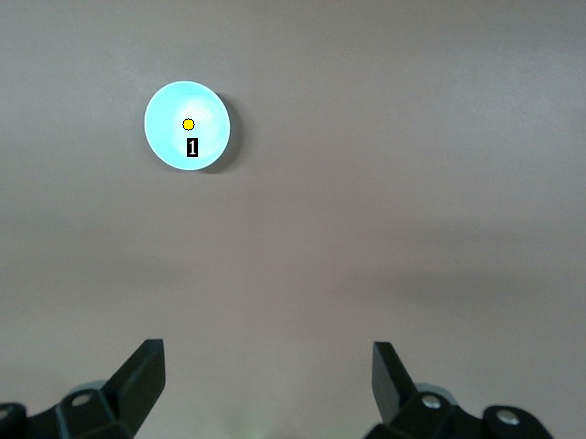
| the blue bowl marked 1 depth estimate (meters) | 0.519 |
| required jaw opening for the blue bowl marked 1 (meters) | 0.118 |
